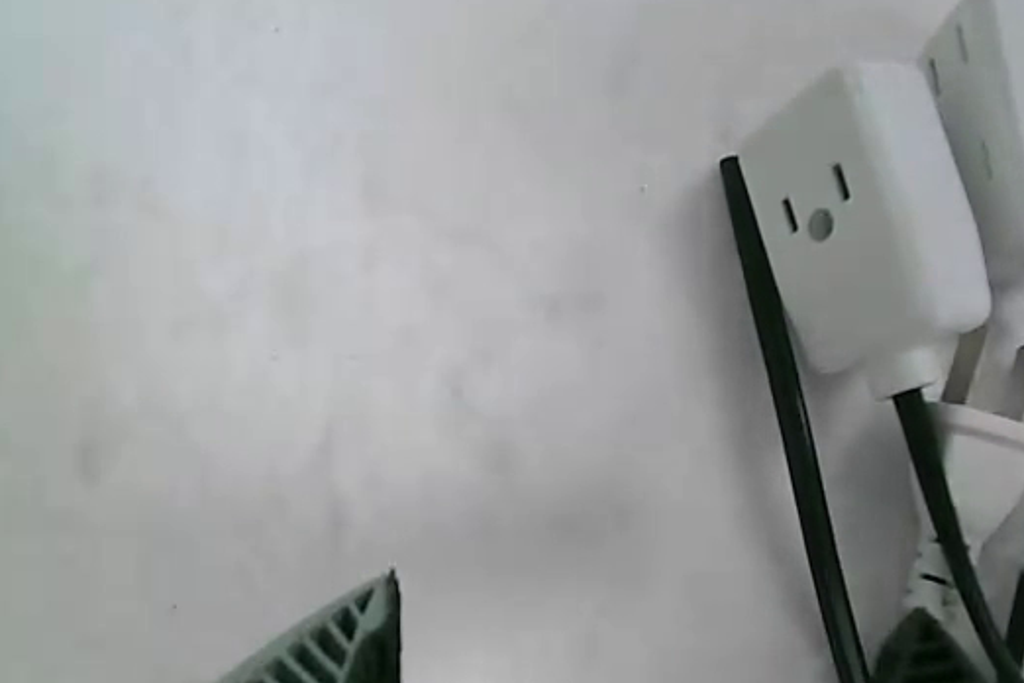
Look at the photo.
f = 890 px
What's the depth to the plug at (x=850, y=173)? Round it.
Approximately 14 cm

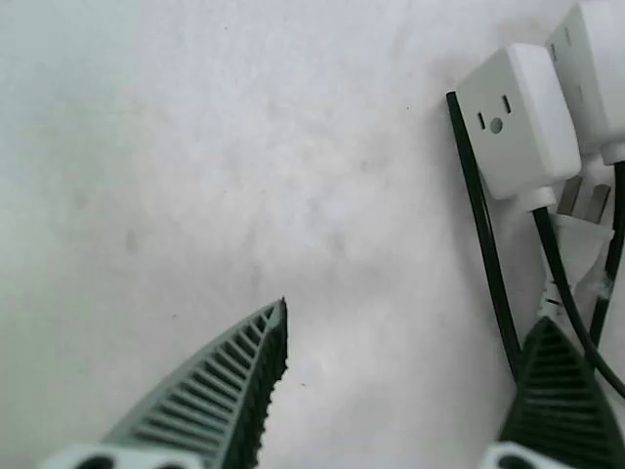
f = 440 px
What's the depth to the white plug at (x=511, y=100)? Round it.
Approximately 14 cm

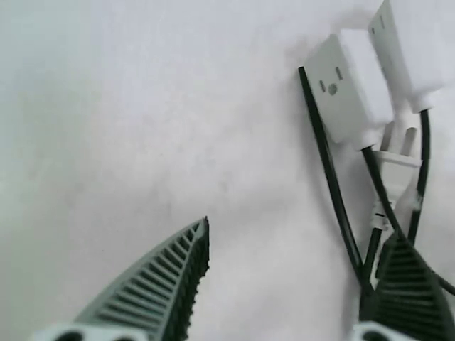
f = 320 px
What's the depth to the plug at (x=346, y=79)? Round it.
Approximately 14 cm

